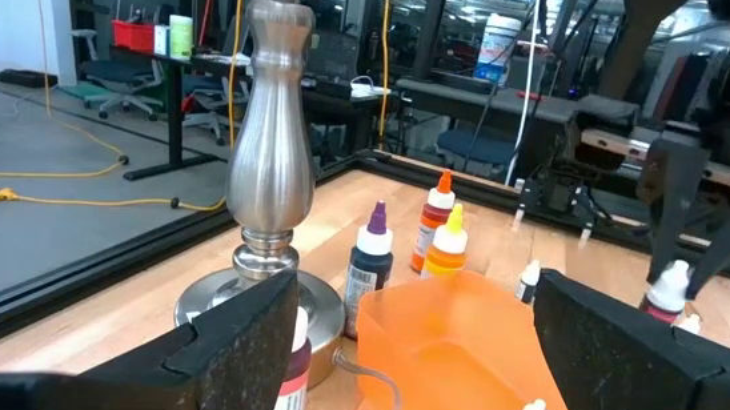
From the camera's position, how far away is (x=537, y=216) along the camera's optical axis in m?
0.73

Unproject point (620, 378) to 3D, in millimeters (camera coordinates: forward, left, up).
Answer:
(71, -43, -30)

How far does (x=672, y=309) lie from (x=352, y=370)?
0.700 ft

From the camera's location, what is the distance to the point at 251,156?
0.915 ft

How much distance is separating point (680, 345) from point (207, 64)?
215.0 centimetres

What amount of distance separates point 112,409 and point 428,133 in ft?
10.28

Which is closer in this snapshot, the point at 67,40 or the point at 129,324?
the point at 129,324

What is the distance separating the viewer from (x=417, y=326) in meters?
0.37

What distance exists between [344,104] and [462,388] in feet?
6.12

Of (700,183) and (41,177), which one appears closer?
(700,183)

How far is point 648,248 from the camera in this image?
0.67 m

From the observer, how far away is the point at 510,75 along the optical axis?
122.3 cm

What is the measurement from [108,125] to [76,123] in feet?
0.67

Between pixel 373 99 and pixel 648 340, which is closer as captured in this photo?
pixel 648 340

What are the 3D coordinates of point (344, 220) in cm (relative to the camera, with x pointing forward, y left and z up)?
(60.2, 2.8, -2.2)

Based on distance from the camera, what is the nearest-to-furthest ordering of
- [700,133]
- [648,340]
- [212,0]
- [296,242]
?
[648,340] → [700,133] → [296,242] → [212,0]

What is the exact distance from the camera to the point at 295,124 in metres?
0.28

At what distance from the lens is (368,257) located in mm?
341

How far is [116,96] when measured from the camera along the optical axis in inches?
133.66

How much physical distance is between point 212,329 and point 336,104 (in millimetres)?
2093

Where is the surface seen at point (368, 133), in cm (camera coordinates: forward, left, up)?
(226.4, -1.9, 37.1)

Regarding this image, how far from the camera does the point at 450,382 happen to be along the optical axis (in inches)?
13.37

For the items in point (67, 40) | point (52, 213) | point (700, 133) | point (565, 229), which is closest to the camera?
point (700, 133)
